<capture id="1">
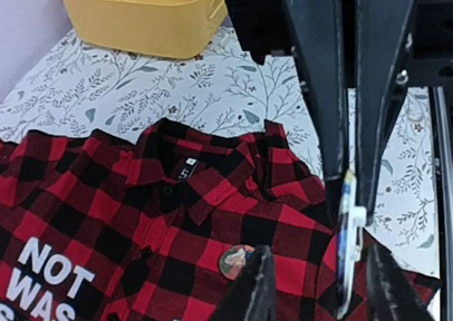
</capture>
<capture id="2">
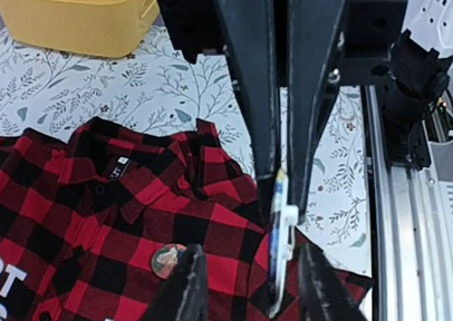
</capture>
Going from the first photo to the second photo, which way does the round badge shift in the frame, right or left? Left
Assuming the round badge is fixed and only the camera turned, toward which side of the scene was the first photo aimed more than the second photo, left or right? Left
